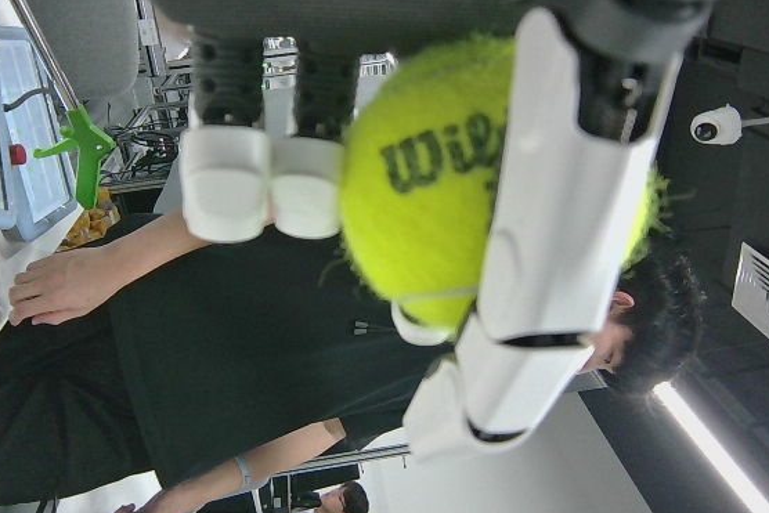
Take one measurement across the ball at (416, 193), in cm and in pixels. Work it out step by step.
True size: about 4.7 cm
Edge pixels: (400, 306), (437, 48)
Size in pixels = sqrt((437 - 400)^2 + (306 - 48)^2) = 261 px
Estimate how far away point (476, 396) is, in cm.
10.3
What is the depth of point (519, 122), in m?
0.081
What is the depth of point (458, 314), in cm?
11.6
